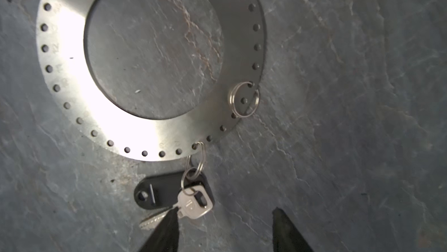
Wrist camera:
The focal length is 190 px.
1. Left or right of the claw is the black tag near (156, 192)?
left
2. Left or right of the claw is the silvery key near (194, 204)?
left
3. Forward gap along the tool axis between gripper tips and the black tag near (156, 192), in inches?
1.3
